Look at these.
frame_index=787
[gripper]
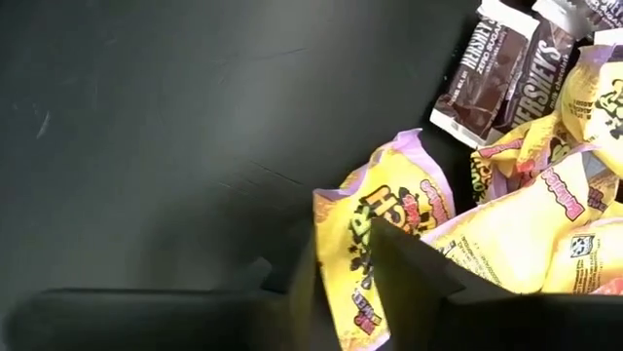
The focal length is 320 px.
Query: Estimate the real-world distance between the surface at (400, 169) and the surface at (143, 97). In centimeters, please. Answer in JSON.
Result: {"value_cm": 10.6}
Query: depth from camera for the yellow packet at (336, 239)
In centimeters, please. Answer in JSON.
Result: {"value_cm": 10.5}
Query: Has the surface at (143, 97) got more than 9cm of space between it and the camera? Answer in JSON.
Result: {"value": true}
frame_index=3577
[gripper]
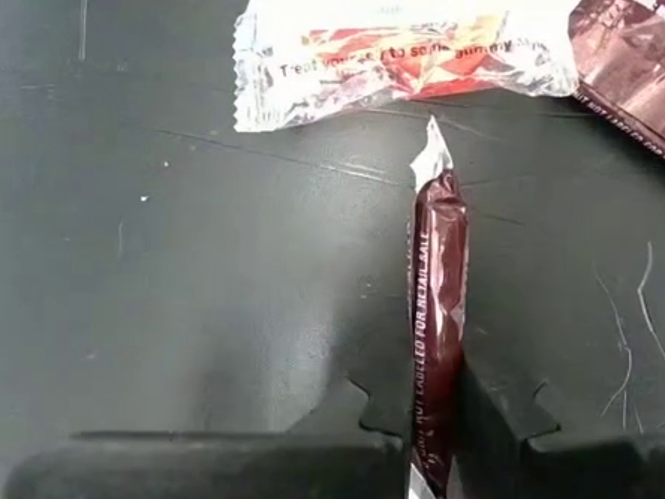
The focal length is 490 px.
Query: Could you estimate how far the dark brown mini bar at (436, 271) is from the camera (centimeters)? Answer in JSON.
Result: {"value_cm": 8.7}
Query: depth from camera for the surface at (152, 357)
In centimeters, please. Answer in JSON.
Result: {"value_cm": 11.9}
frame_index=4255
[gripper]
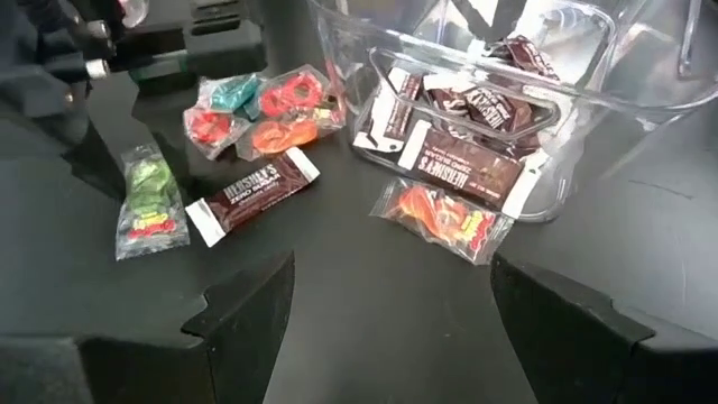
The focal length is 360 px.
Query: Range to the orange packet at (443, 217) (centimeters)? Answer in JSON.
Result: {"value_cm": 20.8}
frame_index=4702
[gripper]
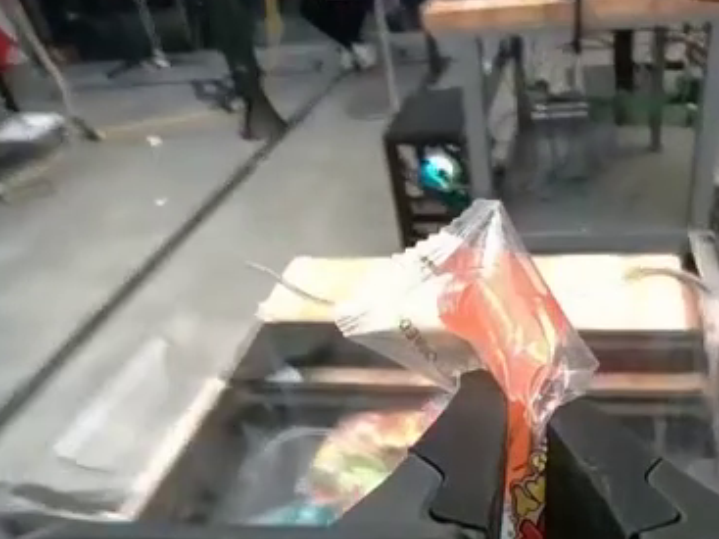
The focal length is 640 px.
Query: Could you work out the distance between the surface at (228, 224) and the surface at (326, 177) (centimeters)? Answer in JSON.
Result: {"value_cm": 51.7}
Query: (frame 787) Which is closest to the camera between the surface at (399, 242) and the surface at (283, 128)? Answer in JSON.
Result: {"value": "surface at (399, 242)"}
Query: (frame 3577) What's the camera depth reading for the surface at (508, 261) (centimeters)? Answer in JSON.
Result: {"value_cm": 10.7}
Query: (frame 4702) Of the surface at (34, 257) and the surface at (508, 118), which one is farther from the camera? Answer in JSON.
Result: {"value": "surface at (34, 257)"}
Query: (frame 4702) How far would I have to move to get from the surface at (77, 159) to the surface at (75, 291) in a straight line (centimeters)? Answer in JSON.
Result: {"value_cm": 162.8}
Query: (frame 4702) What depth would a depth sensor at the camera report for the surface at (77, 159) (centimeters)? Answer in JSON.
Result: {"value_cm": 386.8}
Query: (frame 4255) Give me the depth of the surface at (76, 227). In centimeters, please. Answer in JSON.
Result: {"value_cm": 22.5}
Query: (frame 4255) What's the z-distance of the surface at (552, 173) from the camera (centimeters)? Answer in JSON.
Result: {"value_cm": 21.6}
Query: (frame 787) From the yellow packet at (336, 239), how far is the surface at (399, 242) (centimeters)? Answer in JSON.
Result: {"value_cm": 2.7}
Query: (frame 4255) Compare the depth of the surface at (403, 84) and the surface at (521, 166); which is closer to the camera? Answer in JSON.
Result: {"value": "surface at (521, 166)"}
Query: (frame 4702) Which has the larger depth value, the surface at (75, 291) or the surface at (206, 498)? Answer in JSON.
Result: {"value": "surface at (75, 291)"}
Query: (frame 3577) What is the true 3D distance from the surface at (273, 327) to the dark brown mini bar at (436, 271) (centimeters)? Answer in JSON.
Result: {"value_cm": 4.5}
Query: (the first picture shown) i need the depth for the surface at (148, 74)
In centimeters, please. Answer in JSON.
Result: {"value_cm": 12.8}
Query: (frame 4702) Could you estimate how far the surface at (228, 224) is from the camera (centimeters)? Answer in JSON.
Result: {"value_cm": 276.4}
